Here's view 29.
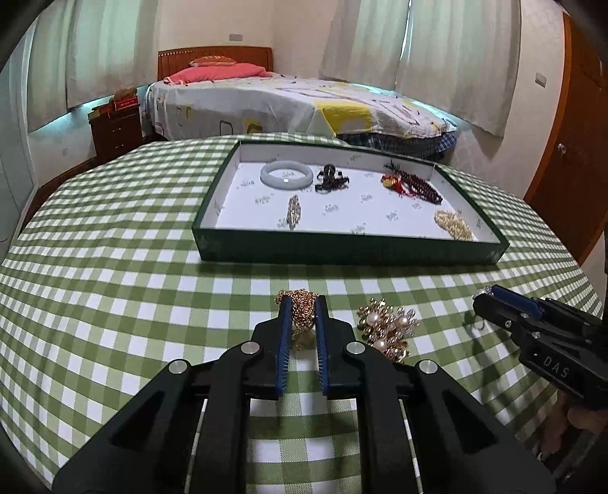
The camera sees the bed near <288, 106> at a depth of 518 millimeters.
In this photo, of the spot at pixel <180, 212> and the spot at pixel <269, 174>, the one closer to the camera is the spot at pixel <180, 212>.
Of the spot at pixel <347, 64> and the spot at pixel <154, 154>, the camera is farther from the spot at pixel <347, 64>.
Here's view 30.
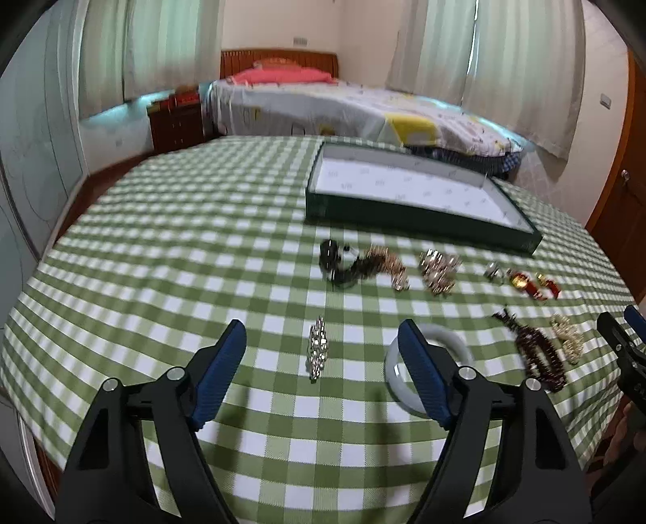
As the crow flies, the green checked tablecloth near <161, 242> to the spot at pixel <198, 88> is 2116 millimeters.
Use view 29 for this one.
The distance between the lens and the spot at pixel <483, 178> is 1302 millimeters.
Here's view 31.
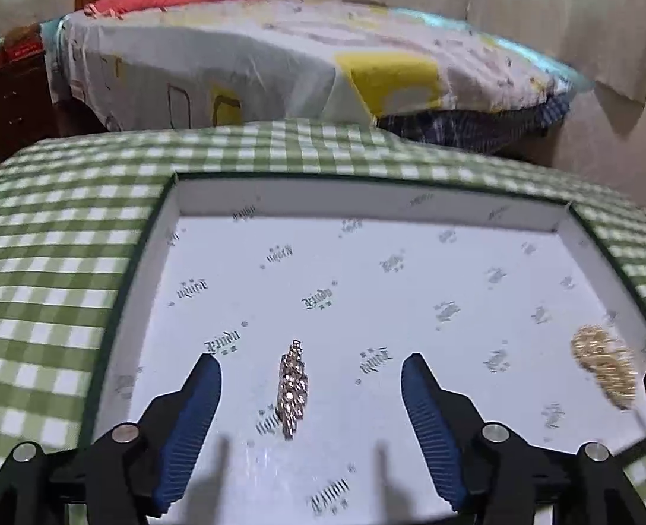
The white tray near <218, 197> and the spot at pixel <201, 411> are 179 millimeters apart.
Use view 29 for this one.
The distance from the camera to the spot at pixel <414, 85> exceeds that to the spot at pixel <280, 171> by 982 millimeters.
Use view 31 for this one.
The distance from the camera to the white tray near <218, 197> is 243 millimeters.
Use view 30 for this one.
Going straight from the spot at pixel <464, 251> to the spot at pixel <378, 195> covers 139 millimeters.
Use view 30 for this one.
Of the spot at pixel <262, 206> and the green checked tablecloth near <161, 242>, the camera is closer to the green checked tablecloth near <161, 242>.
